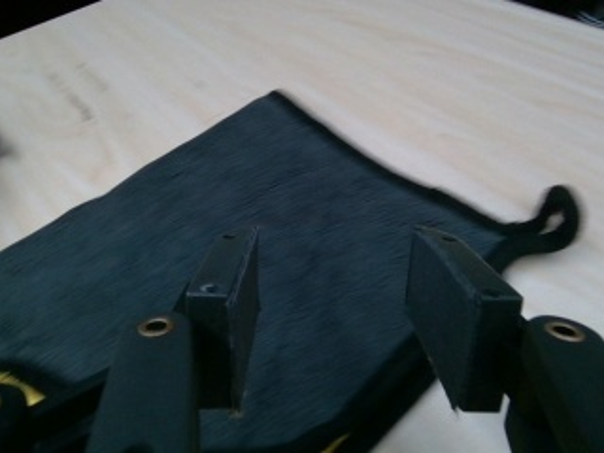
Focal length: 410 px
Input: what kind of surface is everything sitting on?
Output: it's a pale surface with a light wood grain look.
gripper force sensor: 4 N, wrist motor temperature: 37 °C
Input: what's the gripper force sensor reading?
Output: the gripper force sensor reads 4 N.
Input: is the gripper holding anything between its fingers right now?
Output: no, the fingers are open and there's nothing gripped between them.
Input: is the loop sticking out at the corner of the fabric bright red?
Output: no, the loop is black or very dark, not bright red.
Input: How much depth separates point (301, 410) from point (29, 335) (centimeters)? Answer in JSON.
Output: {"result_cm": 2.5}
